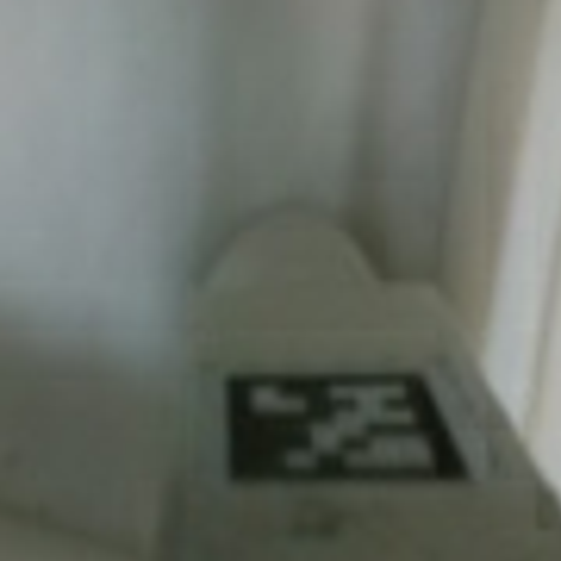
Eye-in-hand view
Operator: Need depth of point x=3, y=377 from the camera. Measure in m.
Robot: Looks like 0.146m.
Operator: Depth estimate for point x=233, y=34, please. Measure in m.
Robot: Point x=233, y=34 sits about 0.144m away.
Operator: For this image, is point x=377, y=3 less than 0.35m away from the camera?
Robot: Yep
Operator: Estimate the real-world distance between point x=333, y=121 and point x=46, y=433. Measure in m.
Robot: Around 0.051m, point to point.
Operator: Report the depth value at point x=158, y=183. Measure in m.
Robot: 0.145m.
Operator: please estimate depth for point x=333, y=121
Measure in m.
Robot: Its depth is about 0.147m.
